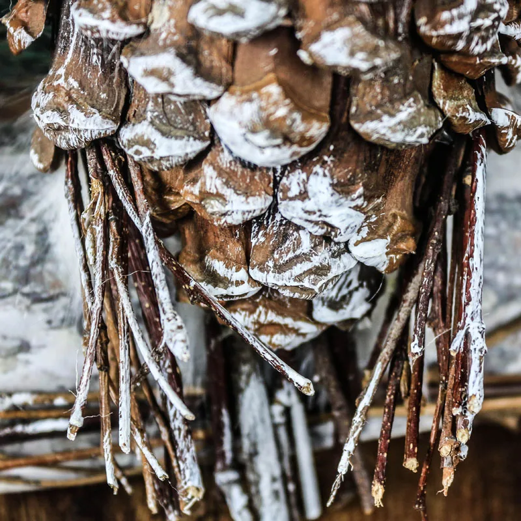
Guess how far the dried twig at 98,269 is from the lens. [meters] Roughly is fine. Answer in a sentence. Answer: The dried twig at 98,269 is at a depth of 0.17 m.
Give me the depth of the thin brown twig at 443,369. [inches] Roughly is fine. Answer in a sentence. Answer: The thin brown twig at 443,369 has a depth from the camera of 7 in.
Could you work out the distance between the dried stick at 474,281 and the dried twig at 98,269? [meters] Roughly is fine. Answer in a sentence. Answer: In the real scene, the dried stick at 474,281 and the dried twig at 98,269 are separated by 0.08 m, point to point.
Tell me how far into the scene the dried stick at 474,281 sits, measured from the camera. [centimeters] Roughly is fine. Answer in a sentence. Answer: The dried stick at 474,281 sits 17 cm from the camera.
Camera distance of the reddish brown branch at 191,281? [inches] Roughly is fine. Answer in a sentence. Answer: Seen from the camera, the reddish brown branch at 191,281 lies at a depth of 7 in.
